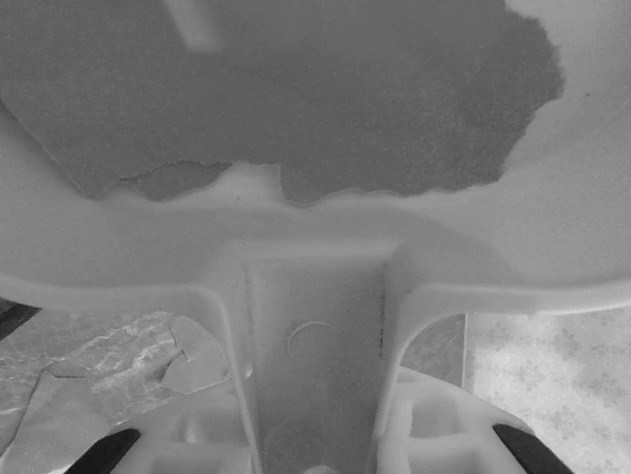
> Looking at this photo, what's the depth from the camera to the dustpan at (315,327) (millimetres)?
approx. 66 millimetres
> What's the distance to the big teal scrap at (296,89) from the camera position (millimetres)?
approx. 71 millimetres
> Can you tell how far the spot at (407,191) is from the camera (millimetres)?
approx. 74 millimetres
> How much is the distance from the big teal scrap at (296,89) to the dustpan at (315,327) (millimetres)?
approx. 43 millimetres
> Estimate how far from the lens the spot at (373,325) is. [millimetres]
approx. 65 millimetres
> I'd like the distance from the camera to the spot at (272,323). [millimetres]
approx. 65 millimetres
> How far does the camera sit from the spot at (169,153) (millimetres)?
approx. 73 millimetres
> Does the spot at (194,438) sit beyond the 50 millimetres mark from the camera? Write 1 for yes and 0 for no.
1
